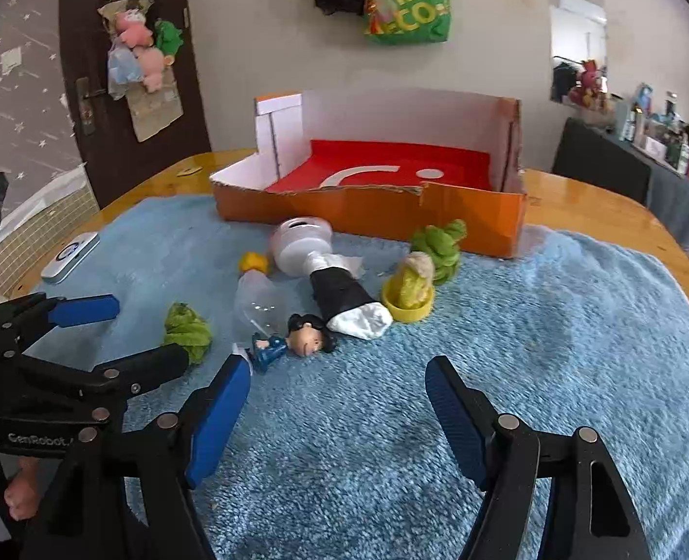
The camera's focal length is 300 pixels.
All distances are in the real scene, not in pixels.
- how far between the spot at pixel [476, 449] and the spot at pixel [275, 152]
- ~37.6 centimeters
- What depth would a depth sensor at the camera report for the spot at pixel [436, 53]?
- Around 93.6 centimeters.
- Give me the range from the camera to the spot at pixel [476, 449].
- Depth: 6.5 centimeters.
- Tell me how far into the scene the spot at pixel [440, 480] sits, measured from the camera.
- About 9.7 centimeters.
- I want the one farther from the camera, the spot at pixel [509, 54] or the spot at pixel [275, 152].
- The spot at pixel [509, 54] is farther.
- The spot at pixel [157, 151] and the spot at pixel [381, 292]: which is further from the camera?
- It would be the spot at pixel [157, 151].
